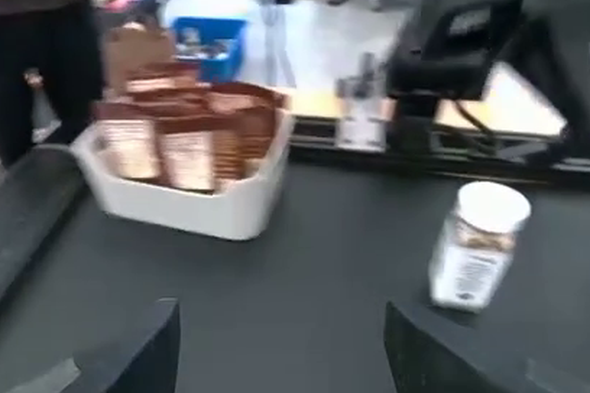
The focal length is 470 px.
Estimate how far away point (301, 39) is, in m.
2.943
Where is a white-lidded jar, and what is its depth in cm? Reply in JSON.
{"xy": [472, 257], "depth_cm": 35.6}
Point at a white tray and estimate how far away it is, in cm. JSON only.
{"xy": [227, 214], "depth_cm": 44.6}
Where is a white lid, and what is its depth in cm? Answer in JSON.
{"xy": [493, 207], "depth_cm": 34.2}
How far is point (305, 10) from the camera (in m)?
3.302
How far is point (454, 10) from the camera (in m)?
0.215
